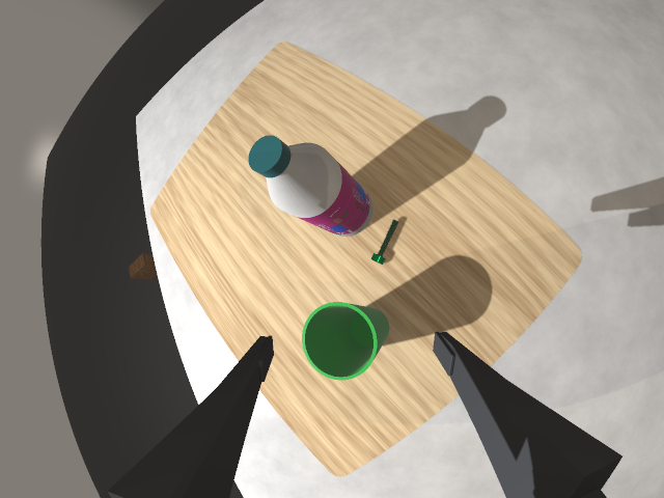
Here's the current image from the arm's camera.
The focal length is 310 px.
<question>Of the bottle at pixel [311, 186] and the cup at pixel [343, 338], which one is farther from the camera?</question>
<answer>The cup is the more distant one.</answer>
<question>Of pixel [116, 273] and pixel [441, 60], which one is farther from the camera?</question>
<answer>Pixel [116, 273] is the more distant one.</answer>
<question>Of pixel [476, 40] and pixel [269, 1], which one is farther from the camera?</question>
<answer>Pixel [269, 1] is the more distant one.</answer>
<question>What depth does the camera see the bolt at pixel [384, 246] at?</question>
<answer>34.7cm, roughly.</answer>
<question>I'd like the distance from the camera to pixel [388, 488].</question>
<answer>31.2cm or so.</answer>
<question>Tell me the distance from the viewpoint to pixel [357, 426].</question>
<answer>34.0cm from the camera.</answer>
